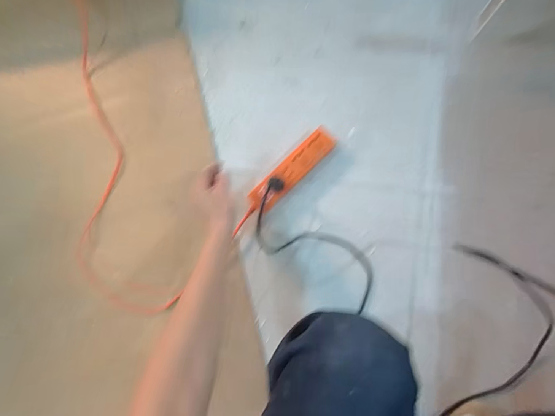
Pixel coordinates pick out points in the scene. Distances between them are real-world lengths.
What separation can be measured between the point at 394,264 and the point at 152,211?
558 mm

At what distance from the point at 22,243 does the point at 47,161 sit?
0.960 ft

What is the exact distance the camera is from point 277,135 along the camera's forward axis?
2.235ft

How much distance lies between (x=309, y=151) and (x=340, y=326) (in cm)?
41.5

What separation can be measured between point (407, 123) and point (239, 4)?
48.2 cm

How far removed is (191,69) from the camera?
2.358 ft

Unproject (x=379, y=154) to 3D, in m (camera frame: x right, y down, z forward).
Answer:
(0.212, -0.112, 0.621)

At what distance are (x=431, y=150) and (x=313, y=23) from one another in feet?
1.278

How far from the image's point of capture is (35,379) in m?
1.034

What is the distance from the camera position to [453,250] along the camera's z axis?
1.952 feet

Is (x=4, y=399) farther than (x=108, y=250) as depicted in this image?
Yes

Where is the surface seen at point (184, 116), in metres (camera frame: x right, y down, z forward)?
(-0.224, -0.220, 0.715)

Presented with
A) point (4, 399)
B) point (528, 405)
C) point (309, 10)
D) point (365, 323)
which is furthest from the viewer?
point (4, 399)

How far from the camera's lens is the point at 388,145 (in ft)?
2.043

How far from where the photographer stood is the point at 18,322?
1001 millimetres

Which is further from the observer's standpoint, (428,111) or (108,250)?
(108,250)

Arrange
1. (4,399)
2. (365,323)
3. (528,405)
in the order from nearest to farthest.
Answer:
(365,323), (528,405), (4,399)

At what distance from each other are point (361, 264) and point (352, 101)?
1.169 ft

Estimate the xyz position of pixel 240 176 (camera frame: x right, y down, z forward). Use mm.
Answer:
(-84, -72, 684)

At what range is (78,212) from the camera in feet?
3.698

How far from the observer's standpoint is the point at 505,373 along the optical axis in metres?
0.562

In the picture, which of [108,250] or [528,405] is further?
[108,250]

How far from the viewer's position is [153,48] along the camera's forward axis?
72.9cm
